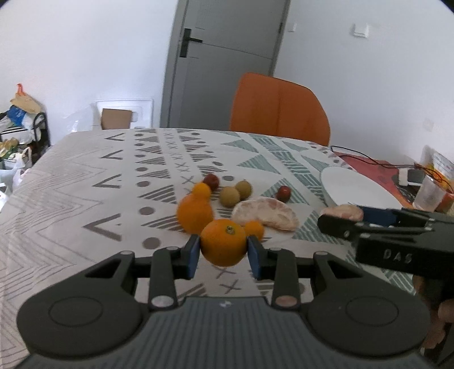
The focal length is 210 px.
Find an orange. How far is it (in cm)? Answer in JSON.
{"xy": [223, 241], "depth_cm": 13.9}
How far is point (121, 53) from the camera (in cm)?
114.9
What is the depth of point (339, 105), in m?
1.009
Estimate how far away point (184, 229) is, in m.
0.216
